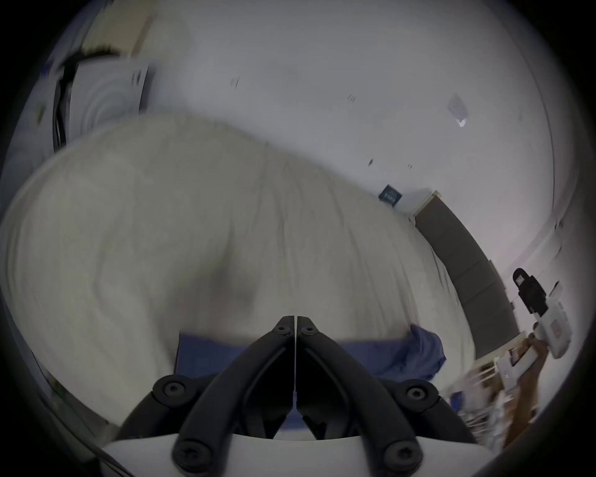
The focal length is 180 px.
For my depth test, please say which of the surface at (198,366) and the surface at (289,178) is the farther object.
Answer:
the surface at (289,178)
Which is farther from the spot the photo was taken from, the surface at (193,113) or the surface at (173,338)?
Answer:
the surface at (193,113)
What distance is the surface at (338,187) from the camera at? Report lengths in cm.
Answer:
82.7 cm
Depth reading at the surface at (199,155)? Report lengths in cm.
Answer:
45.9 cm
